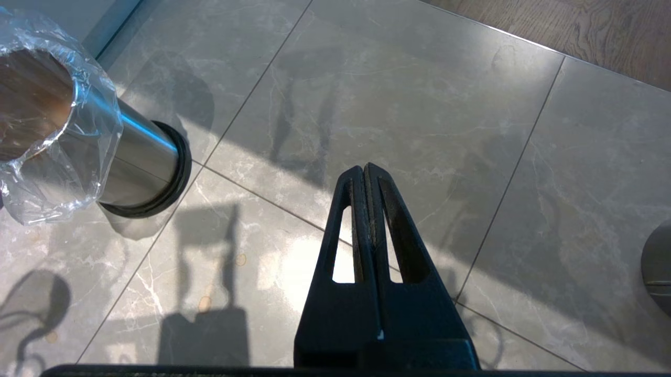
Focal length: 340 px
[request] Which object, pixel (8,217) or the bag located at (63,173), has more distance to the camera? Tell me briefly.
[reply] Pixel (8,217) is further away.
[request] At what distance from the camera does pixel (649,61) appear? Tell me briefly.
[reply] 713 mm or so.
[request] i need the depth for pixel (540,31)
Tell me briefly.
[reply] About 746 mm.
